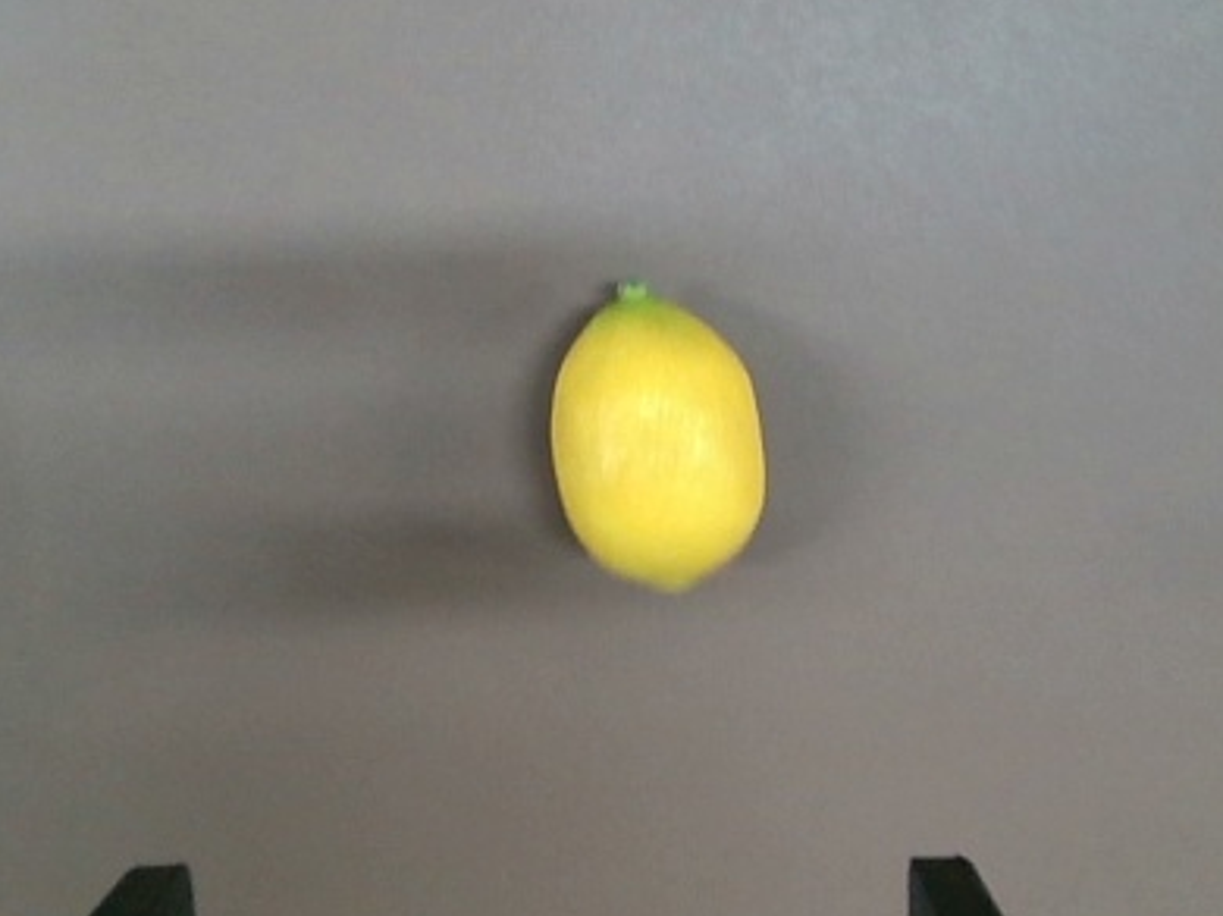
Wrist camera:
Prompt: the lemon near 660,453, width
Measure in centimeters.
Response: 6.2 cm

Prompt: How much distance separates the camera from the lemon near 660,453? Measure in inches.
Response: 13.8 in

